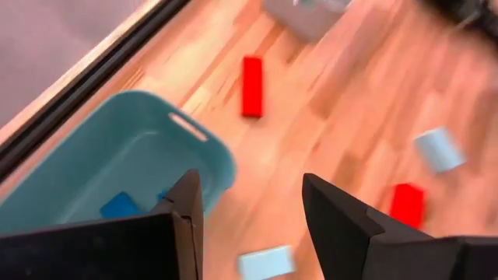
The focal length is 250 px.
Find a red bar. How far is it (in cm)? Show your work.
Pixel: (253, 62)
Opposite edges: (243, 87), (262, 87)
Size in pixels = 262 − 243 = 19 px
Real size ≈ 2.7 cm
Depth = focal length × real size ÷ size in pixels = 250 × 2.7 ÷ 19 = 35.5 cm
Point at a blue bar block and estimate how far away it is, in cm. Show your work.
Pixel: (443, 156)
Opposite edges: (428, 131), (451, 169)
Size in pixels = √((451 − 428)² + (169 − 131)²) = 44 px
Real size ≈ 6.3 cm
Depth = focal length × real size ÷ size in pixels = 250 × 6.3 ÷ 44 = 35.8 cm
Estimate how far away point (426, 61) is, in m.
0.460
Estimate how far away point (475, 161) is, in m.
0.419
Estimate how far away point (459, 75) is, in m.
0.469
